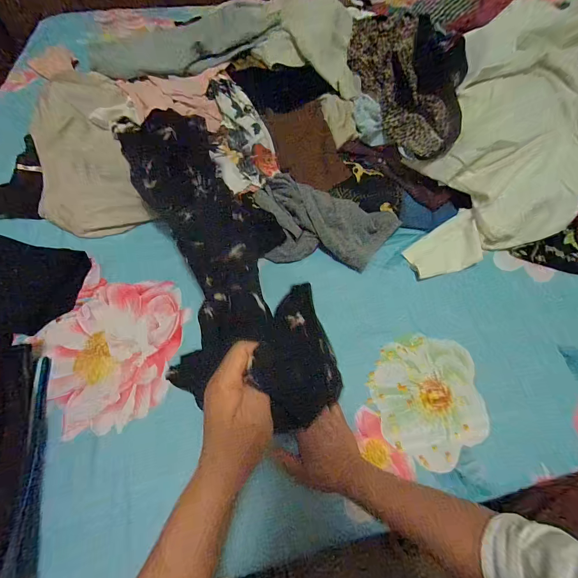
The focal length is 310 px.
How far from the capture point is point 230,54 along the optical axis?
75.8 cm

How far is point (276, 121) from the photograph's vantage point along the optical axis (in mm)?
725

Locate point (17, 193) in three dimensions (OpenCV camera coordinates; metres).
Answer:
(-0.528, -0.185, 0.607)

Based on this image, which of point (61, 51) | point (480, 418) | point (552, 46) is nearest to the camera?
point (480, 418)

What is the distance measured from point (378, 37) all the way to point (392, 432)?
95.8 cm

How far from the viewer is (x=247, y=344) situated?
257 mm

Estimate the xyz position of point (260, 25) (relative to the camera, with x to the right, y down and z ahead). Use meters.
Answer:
(-0.073, -0.678, 0.804)

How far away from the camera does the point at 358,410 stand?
0.464 metres

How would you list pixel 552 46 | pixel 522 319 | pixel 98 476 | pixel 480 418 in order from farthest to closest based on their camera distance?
pixel 552 46 → pixel 522 319 → pixel 480 418 → pixel 98 476

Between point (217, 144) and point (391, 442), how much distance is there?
62.3cm

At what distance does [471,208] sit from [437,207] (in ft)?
0.200

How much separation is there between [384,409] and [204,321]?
293 millimetres

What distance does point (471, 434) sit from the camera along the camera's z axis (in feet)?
1.465

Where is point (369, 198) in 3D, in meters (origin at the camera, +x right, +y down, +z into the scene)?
(0.168, -0.189, 0.647)

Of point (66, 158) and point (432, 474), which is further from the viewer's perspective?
point (66, 158)

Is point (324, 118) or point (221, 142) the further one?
point (324, 118)

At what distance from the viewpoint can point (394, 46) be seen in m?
0.801

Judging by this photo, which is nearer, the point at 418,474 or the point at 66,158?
the point at 418,474

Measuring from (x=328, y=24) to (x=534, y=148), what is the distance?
60.4 centimetres

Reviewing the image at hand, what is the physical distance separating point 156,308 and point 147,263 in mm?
99

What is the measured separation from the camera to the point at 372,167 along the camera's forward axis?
0.677 m

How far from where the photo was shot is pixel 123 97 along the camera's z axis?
742mm

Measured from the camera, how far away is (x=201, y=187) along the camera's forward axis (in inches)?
22.09
